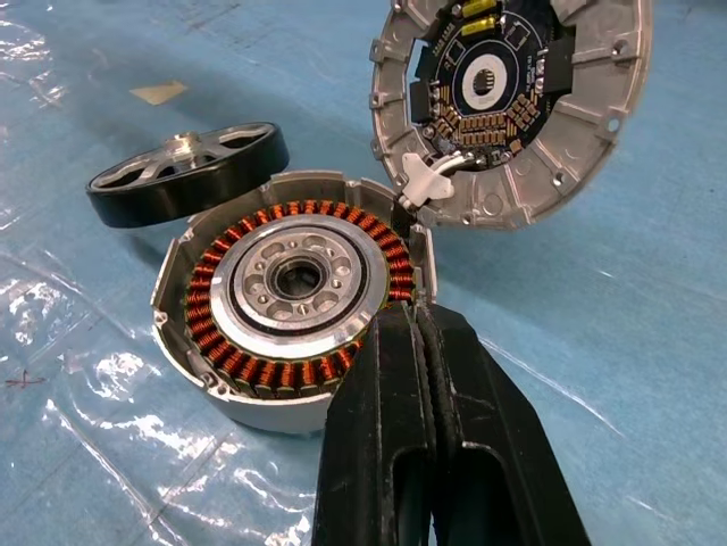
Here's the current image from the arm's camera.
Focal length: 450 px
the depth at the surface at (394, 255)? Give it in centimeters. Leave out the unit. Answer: 15.8
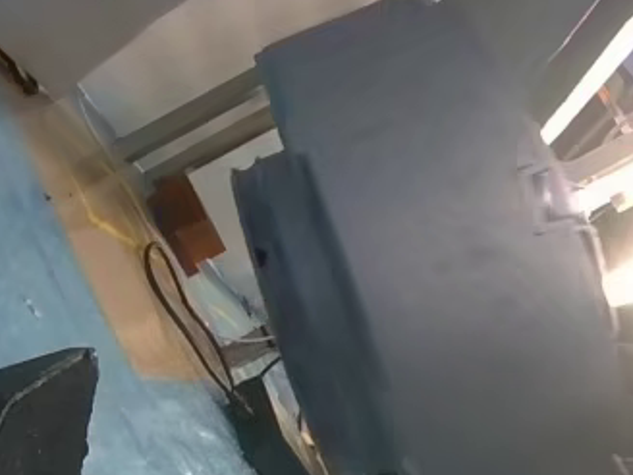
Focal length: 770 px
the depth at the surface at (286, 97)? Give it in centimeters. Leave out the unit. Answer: 11.2
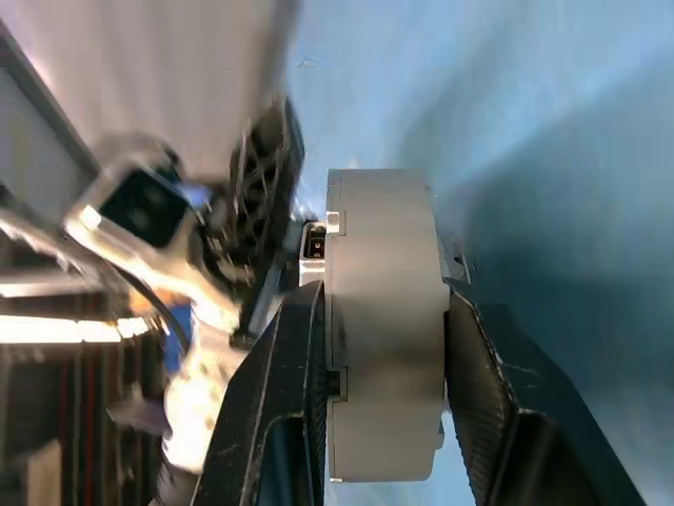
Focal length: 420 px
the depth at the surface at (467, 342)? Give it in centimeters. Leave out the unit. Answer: 7.5
